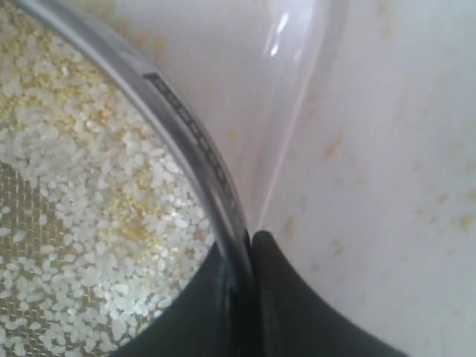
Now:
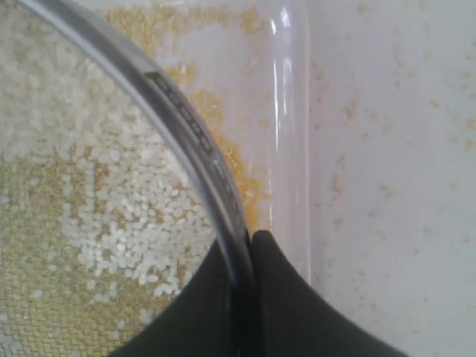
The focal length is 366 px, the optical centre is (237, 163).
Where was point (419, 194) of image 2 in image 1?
[373, 253]
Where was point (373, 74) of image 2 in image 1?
[360, 119]
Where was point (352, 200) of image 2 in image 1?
[304, 244]
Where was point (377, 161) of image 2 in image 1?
[340, 210]
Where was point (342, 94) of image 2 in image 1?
[323, 132]
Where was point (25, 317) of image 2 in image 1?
out of view
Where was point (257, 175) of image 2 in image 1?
hidden
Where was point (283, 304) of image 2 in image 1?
on the gripper
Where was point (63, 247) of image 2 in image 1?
out of view
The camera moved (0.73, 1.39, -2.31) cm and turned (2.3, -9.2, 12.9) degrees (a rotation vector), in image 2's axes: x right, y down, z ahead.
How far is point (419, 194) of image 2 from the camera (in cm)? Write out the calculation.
Same point in image 1: (373, 253)
Lens distortion: small
Corrected for the turn = (373, 253) rotated by (-2.3, 9.2, -12.9) degrees = (467, 234)
Shift in x = 467 − 419 = 48 px
Pixels from centre = 467 − 237 = 230 px
Depth = (focal length × move right − pixels from centre × move ahead) / shift = (366 × 0.73 − 230 × (-2.31)) / 48 = (267.18 − (-531.3)) / 48 = 798.48 / 48 = 16.6 cm
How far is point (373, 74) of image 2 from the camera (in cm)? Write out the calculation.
Same point in image 1: (360, 119)
Lens distortion: small
Corrected for the turn = (360, 119) rotated by (-2.3, 9.2, -12.9) degrees = (416, 96)
Shift in x = 416 − 373 = 43 px
Pixels from centre = 416 − 237 = 179 px
Depth = (focal length × move right − pixels from centre × move ahead) / shift = (366 × 0.73 − 179 × (-2.31)) / 43 = (267.18 − (-413.49)) / 43 = 680.67 / 43 = 15.8 cm
